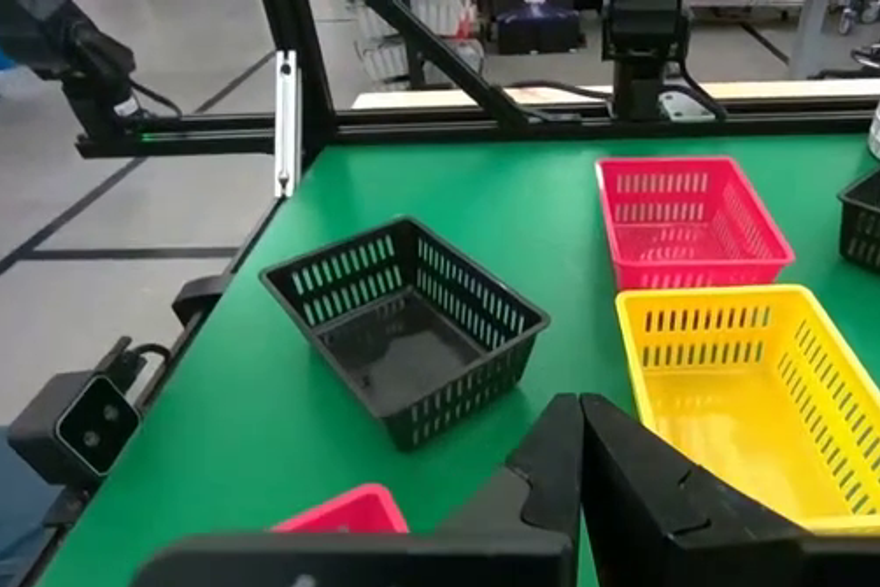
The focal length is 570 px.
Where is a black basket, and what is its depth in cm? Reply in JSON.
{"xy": [419, 326], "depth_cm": 38.6}
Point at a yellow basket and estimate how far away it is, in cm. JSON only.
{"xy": [758, 395], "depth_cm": 32.6}
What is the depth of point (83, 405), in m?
0.289
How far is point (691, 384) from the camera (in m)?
0.335
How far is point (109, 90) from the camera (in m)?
0.597
